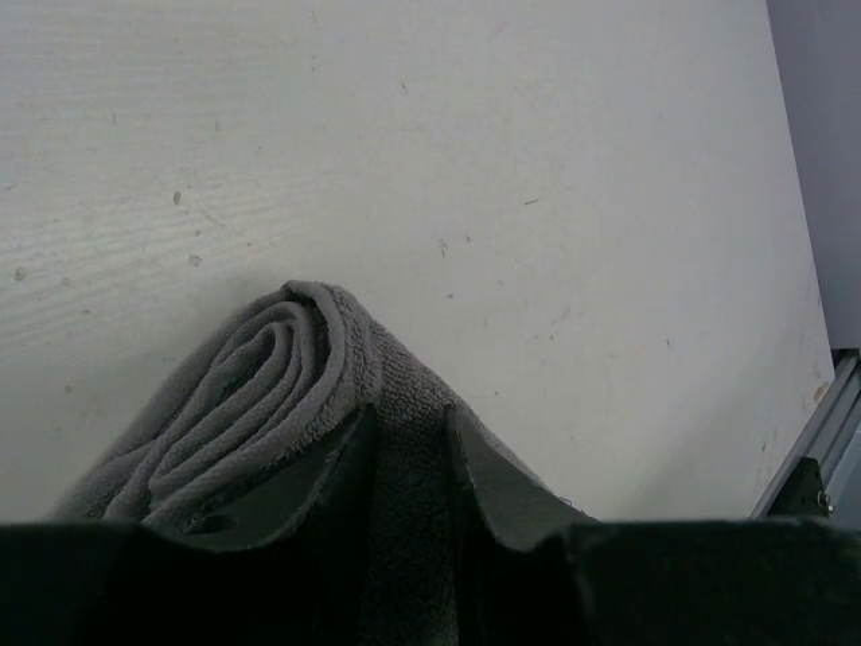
[INFO] the grey towel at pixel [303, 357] from gripper fingertips: 1.3 inches
